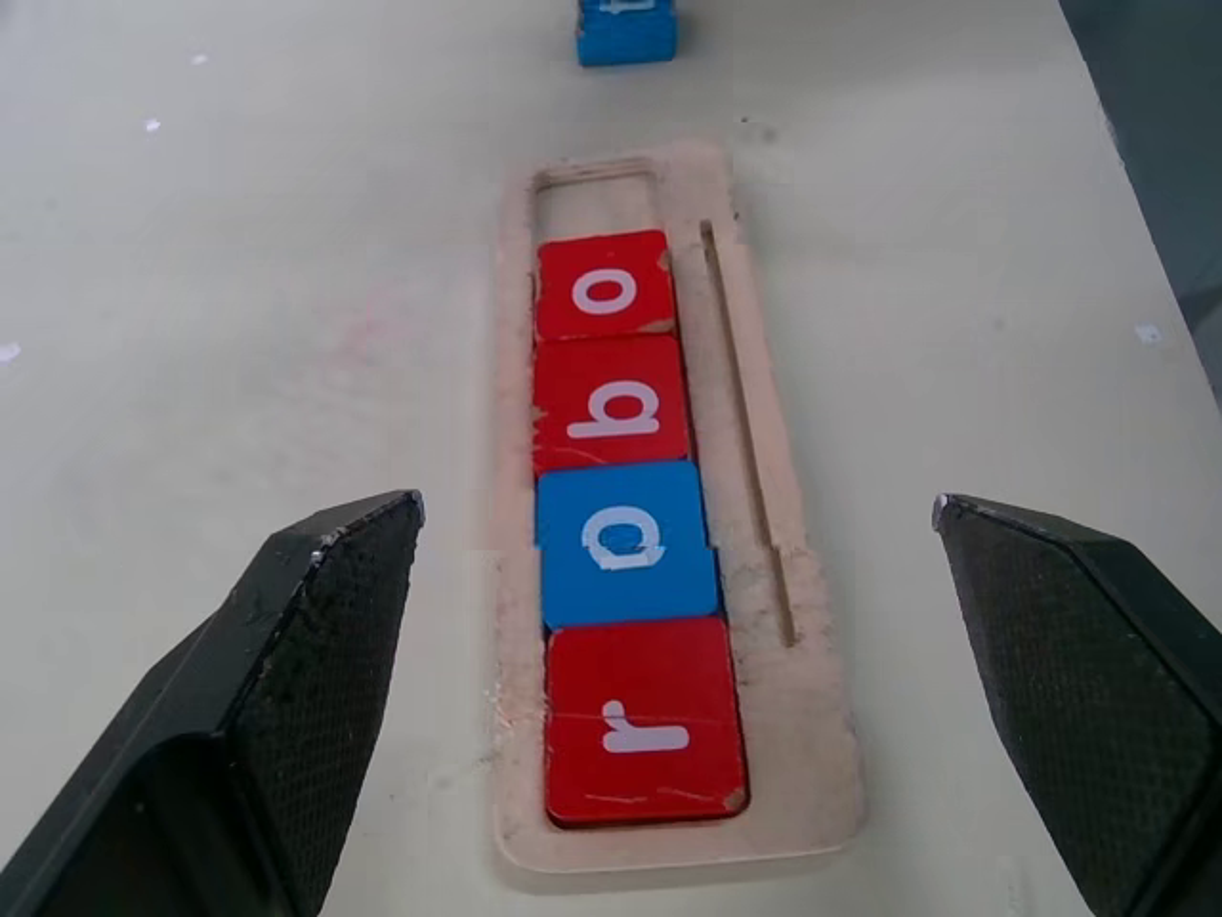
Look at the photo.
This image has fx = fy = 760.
Any idea how wide the tray is? Reply in plain English. -> Maybe 6.1 centimeters.
Please report the distance between the lens and the tray. Reply in plain English. -> The depth is 12.2 centimeters.
